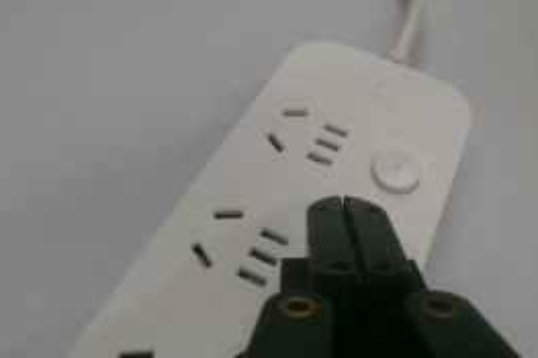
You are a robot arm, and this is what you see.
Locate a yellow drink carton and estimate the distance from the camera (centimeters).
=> no yellow drink carton visible
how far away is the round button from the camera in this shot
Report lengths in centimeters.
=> 12.9 centimetres
